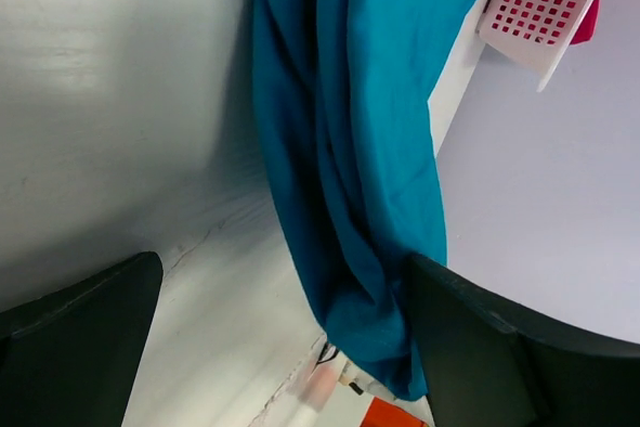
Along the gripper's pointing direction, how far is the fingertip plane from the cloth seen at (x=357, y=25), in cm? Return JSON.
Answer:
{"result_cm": 3.4}
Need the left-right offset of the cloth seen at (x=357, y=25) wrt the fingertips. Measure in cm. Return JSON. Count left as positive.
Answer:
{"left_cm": -2.3}
